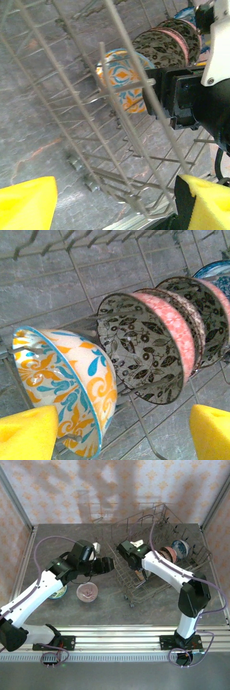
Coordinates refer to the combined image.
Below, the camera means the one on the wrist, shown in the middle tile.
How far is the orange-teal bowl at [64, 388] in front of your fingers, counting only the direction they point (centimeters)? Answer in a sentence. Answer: The approach-axis offset between the TCP and the orange-teal bowl at [64, 388] is 9.7 centimetres.
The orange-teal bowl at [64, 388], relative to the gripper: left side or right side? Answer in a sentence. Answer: Compared with the jaws, the orange-teal bowl at [64, 388] is off to the left.
